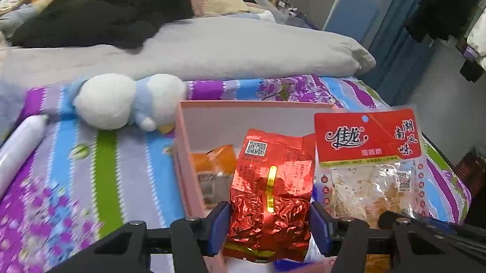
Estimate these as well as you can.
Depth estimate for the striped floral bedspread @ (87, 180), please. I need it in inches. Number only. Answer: 13.7
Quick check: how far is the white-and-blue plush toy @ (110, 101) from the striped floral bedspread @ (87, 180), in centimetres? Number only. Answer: 14.5
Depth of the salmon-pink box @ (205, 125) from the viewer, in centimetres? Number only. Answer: 44.6
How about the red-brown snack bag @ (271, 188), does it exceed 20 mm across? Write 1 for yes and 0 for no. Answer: 1
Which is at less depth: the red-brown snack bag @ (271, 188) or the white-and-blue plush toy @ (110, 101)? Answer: red-brown snack bag
